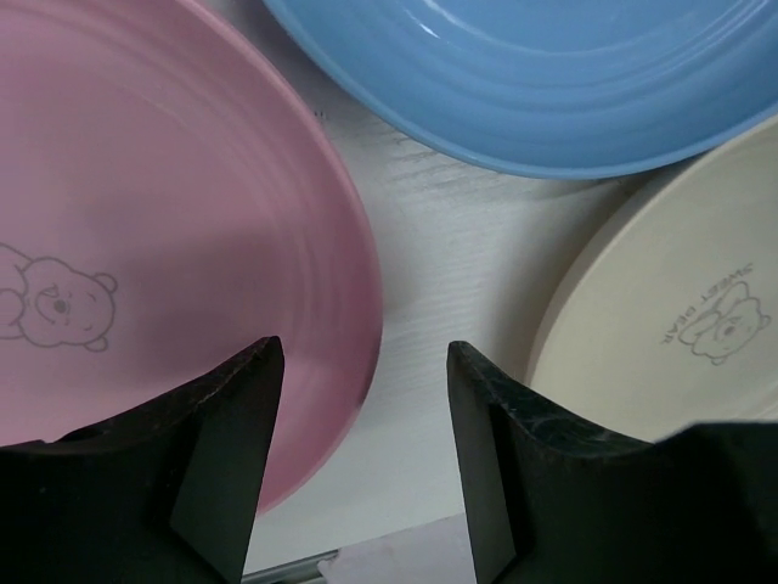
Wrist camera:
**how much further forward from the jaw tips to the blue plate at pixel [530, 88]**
Roughly 48 millimeters ahead of the tips.

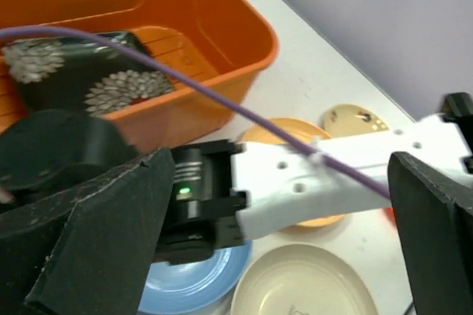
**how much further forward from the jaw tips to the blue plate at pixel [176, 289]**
Roughly 48 millimeters ahead of the tips.

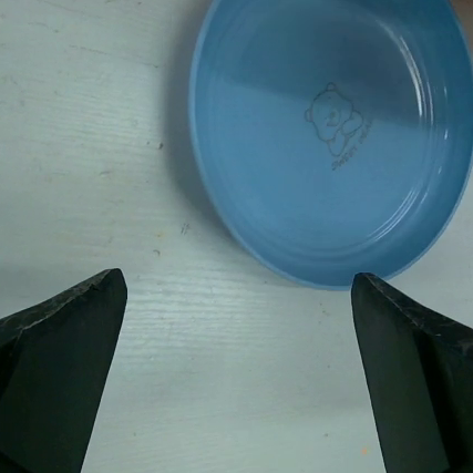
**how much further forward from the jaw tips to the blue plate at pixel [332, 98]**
Roughly 147 millimeters ahead of the tips.

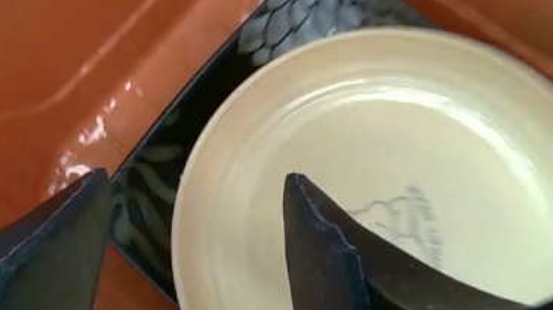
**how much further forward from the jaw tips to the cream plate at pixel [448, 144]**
Roughly 82 millimeters ahead of the tips.

